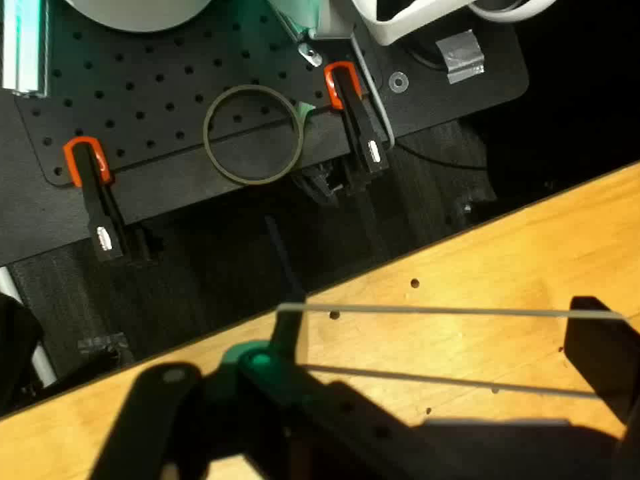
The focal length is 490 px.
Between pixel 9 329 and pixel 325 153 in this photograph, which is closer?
pixel 325 153

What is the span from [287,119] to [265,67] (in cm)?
5.0

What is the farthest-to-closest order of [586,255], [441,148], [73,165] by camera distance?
[441,148] → [586,255] → [73,165]

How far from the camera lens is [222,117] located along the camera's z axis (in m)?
0.439

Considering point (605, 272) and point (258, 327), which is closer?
point (258, 327)

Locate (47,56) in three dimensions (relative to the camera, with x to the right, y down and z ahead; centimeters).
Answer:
(-22.8, -15.4, 42.5)

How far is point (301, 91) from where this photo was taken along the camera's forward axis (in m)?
0.444

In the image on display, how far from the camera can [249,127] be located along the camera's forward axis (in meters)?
0.442

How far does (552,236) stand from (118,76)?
428 millimetres

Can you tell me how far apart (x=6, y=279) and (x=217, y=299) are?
55.9 cm

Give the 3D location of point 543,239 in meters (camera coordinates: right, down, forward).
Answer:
(0.220, -0.001, 0.471)

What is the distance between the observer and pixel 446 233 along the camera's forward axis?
1526 millimetres

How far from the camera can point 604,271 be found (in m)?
0.480

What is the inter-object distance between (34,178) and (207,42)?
18.9cm

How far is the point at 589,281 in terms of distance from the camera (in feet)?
1.568

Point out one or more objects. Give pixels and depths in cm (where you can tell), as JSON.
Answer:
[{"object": "rubber band", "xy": [435, 311]}, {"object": "tape roll", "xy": [253, 180], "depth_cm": 44.6}]

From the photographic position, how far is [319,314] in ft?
1.457

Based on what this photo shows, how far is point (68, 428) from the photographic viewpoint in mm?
421
